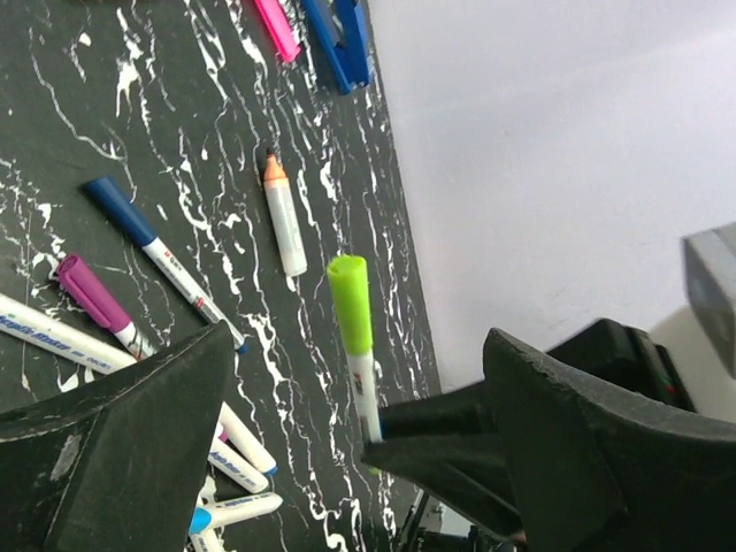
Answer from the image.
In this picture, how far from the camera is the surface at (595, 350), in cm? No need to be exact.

Somewhere near 18 centimeters.

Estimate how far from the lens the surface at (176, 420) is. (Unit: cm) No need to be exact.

Looks like 11 centimeters.

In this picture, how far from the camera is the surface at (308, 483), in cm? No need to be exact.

Close to 37 centimeters.

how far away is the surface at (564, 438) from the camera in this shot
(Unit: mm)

Approximately 88 millimeters.

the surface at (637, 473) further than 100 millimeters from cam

No.

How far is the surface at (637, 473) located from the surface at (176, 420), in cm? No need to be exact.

roughly 9 centimeters

